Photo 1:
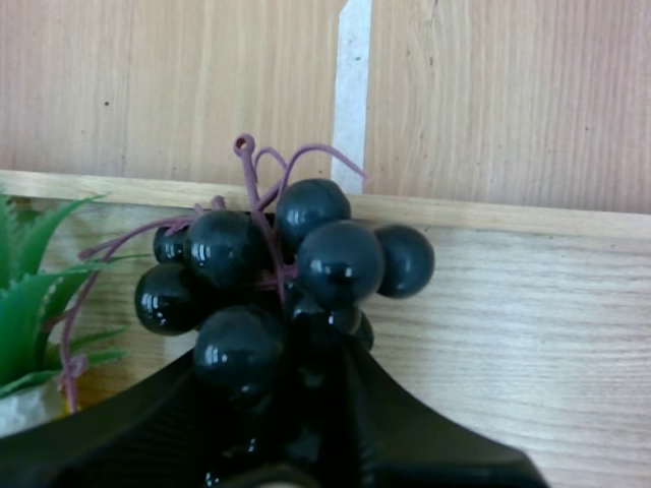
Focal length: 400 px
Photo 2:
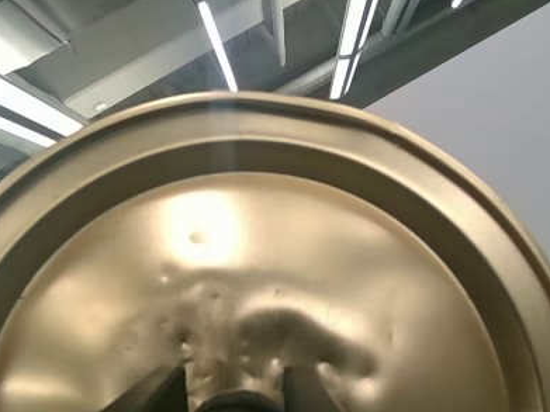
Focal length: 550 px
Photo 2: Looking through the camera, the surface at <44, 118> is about 224.1 cm away.
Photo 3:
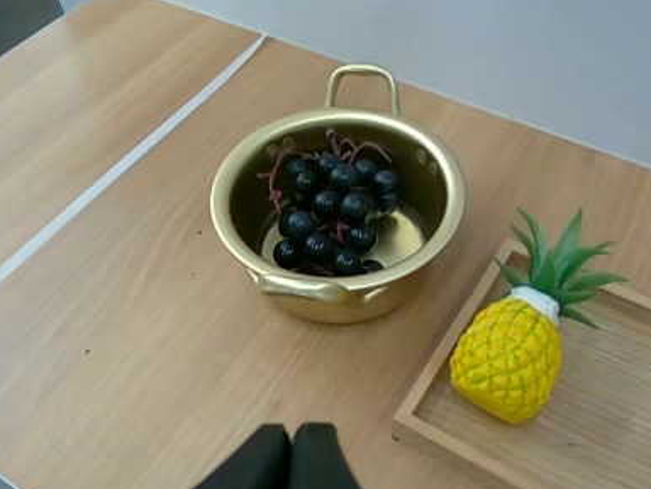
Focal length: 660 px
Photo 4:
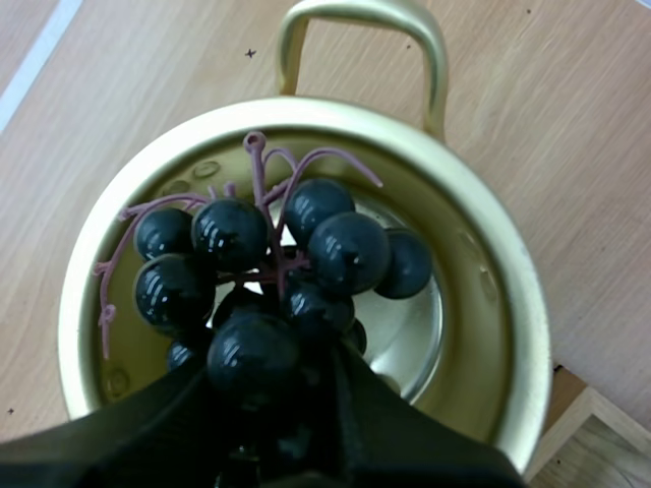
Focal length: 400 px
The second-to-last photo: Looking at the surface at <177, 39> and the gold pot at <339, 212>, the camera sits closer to the gold pot at <339, 212>.
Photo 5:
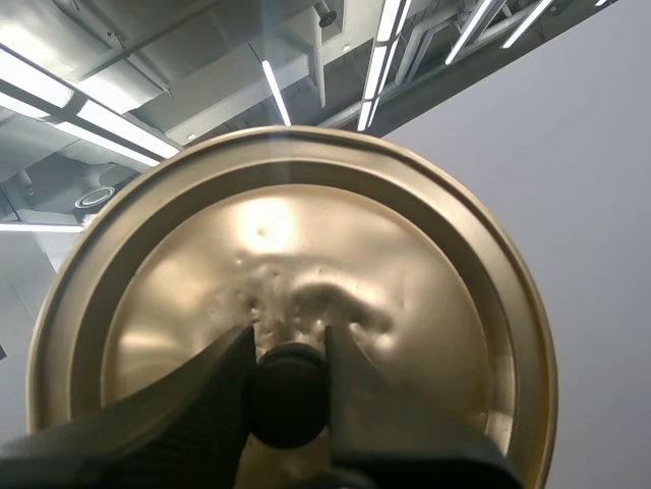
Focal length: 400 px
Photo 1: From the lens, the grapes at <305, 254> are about 8.8 cm away.
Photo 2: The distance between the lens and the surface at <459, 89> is 41.7 cm.
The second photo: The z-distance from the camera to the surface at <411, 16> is 356.9 cm.
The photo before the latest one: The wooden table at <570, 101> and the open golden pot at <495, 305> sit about 11.8 cm from each other.
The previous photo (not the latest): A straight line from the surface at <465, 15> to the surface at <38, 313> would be 27.6 cm long.
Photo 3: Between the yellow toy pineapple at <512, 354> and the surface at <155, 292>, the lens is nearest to the yellow toy pineapple at <512, 354>.
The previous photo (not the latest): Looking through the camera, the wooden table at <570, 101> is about 17.9 cm away.
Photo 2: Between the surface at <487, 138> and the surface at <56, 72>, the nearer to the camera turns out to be the surface at <487, 138>.
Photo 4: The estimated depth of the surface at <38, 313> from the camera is 22.4 cm.
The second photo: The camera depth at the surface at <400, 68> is 356.8 cm.
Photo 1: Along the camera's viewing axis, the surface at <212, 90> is 14.8 cm out.
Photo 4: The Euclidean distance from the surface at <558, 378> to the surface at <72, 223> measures 26.0 cm.
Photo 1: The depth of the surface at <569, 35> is 14.4 cm.
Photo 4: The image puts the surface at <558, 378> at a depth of 17.5 cm.
